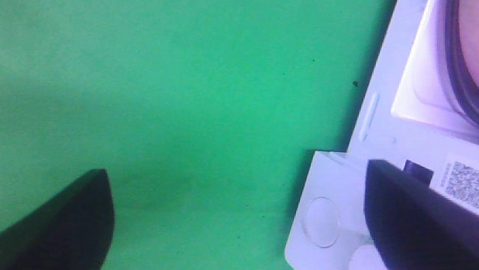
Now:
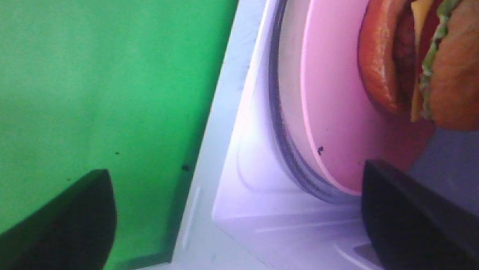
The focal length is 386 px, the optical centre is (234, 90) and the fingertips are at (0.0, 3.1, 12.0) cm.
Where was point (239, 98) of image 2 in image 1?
[420, 17]
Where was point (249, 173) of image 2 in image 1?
[418, 86]
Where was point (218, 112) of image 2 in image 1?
[397, 32]
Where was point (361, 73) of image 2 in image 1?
out of view
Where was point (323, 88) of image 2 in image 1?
out of view
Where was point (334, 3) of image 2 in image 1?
out of view
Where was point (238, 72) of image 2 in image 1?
out of view
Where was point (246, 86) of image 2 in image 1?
[427, 7]
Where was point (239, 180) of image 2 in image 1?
[412, 89]
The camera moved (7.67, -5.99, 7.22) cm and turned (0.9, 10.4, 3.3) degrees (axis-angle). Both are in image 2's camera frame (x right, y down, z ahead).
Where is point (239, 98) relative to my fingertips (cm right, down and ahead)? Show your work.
In image 1: (420, 17)
Lens distortion: small
Without the rotation = (420, 17) rotated by (-0.9, -10.4, -3.3) degrees = (336, 20)
Shift in x = 336 - 239 = 97 px
Pixels from centre = 336 - 234 = 102 px
Depth = (focal length · move right - pixels from centre · move ahead) / shift = (386 · 7.67 - 102 · 7.22) / 97 = (2960.62 - 736.44) / 97 = 2224.18 / 97 = 22.9 cm
Right of the camera = (x - centre x) · depth / focal length = (239 - 234) · 22.9 / 386 = 0.3 cm
Down from the camera = (y - centre y) · depth / focal length = (98 - 90) · 22.9 / 386 = 0.5 cm
From the fingertips = (right, down, depth) - fingertips = (0.3, 0.5, 22.9) - (0.0, 3.1, 12.0) = (0.3, -2.6, 10.9) cm
Between the fingers? no
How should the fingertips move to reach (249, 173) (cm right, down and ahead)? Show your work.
In image 1: (418, 86)
Lens distortion: small
Without the rotation = (418, 86) rotated by (-0.9, -10.4, -3.3) degrees = (338, 84)
Shift in x = 338 - 249 = 89 px
Pixels from centre = 338 - 234 = 104 px
Depth = (focal length · move right - pixels from centre · move ahead) / shift = (386 · 7.67 - 104 · 7.22) / 89 = (2960.62 - 750.88) / 89 = 2209.74 / 89 = 24.8 cm
Right of the camera = (x - centre x) · depth / focal length = (249 - 234) · 24.8 / 386 = 1.0 cm
Down from the camera = (y - centre y) · depth / focal length = (173 - 90) · 24.8 / 386 = 5.3 cm
From the fingertips = (right, down, depth) - fingertips = (1.0, 5.3, 24.8) - (0.0, 3.1, 12.0) = (1.0, 2.2, 12.8) cm
Between the fingers? no
